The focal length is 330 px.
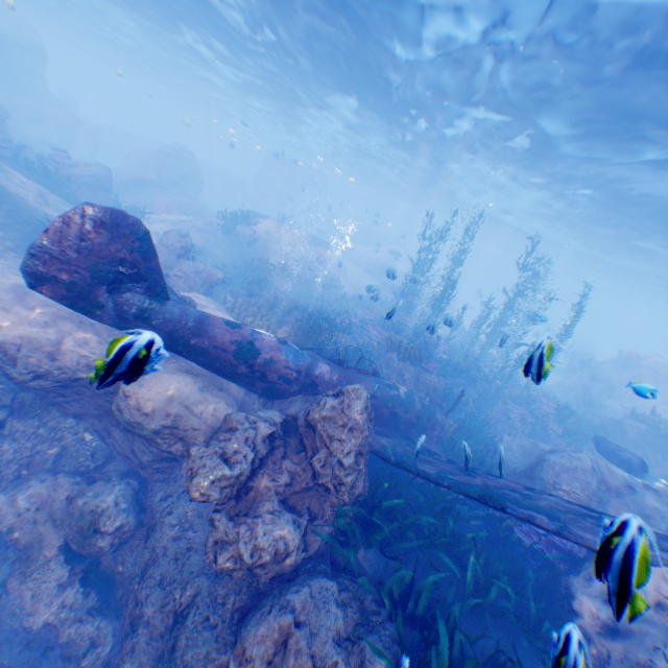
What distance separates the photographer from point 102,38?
113ft

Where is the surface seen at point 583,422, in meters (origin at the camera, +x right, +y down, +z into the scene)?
(12.66, 4.47, 16.92)

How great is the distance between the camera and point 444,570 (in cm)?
609

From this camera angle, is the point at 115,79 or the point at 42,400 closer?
the point at 42,400

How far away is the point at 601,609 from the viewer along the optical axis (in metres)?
5.57

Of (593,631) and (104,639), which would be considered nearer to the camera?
(593,631)

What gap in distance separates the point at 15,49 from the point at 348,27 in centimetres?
3143

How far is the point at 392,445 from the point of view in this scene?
7.94m

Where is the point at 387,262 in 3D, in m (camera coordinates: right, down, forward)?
(6.84, -9.10, 42.53)

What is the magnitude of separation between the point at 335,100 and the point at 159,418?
25.4 metres

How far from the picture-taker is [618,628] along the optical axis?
17.4 ft

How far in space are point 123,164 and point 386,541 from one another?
33870 mm

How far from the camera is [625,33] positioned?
9.42m

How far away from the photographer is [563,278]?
59.4m

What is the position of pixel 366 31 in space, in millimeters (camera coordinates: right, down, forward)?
(1419, -13040, 14414)

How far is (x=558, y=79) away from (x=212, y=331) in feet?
50.0

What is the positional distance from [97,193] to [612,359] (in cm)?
3661

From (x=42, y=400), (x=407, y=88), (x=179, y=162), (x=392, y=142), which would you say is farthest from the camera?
(x=179, y=162)

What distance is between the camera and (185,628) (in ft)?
16.7

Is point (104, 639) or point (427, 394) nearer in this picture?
point (104, 639)

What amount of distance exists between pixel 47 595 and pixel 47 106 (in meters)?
38.6

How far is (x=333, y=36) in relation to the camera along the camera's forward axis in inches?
623

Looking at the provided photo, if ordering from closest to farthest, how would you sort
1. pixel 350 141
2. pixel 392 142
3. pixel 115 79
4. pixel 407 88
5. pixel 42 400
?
pixel 42 400 → pixel 407 88 → pixel 392 142 → pixel 350 141 → pixel 115 79
